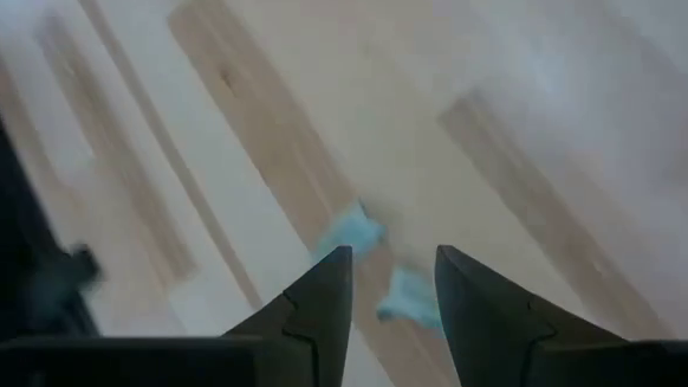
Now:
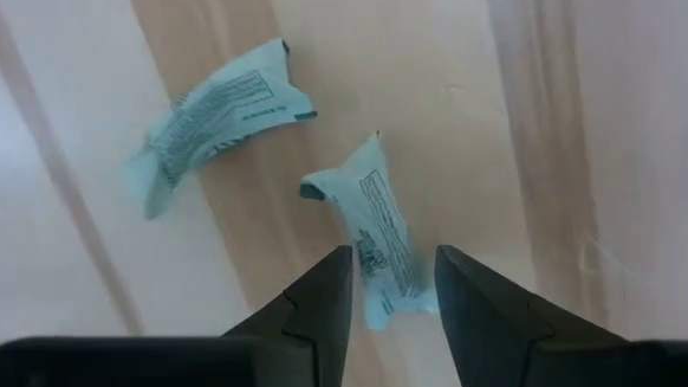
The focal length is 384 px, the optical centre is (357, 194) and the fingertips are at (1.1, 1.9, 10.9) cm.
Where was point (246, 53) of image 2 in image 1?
[344, 212]
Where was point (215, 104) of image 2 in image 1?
[335, 244]
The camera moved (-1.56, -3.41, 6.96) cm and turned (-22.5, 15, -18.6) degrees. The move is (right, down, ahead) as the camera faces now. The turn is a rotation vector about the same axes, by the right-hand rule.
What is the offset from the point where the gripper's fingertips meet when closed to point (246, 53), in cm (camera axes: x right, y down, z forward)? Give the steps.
Same point in image 1: (344, 212)
Lens distortion: small, but the shift is too small to rely on once the turn is undone
Depth ≈ 9.4 cm
Right of the camera = (x - centre x) * depth / focal length = (246 - 357) * 9.4 / 384 = -2.7 cm
Down from the camera = (y - centre y) * depth / focal length = (53 - 194) * 9.4 / 384 = -3.5 cm
Offset = (right, down, depth) - fingertips = (-2.7, -3.5, 9.4) - (1.1, 1.9, 10.9) = (-3.8, -5.4, -1.5) cm
Is that point where the fingertips would close? no
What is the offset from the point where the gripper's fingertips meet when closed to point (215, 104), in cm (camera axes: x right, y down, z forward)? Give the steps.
Same point in image 1: (335, 244)
Lens distortion: small
Without the rotation = (335, 244) rotated by (22.5, -15, 18.6) degrees = (238, 63)
Shift in y = 63 - 104 = -41 px
Pixels from centre = 63 - 194 = -131 px
Depth = (focal length * move down - pixels from centre * move ahead) / shift = (384 * (-3.41) - (-131) * 6.96) / (-41) = (-1309.44 - (-911.76)) / (-41) = -397.68 / (-41) = 9.7 cm
Right of the camera = (x - centre x) * depth / focal length = (215 - 357) * 9.7 / 384 = -3.6 cm
Down from the camera = (y - centre y) * depth / focal length = (104 - 194) * 9.7 / 384 = -2.3 cm
Offset = (right, down, depth) - fingertips = (-3.6, -2.3, 9.7) - (1.1, 1.9, 10.9) = (-4.7, -4.2, -1.2) cm
Is that point where the fingertips would close? no
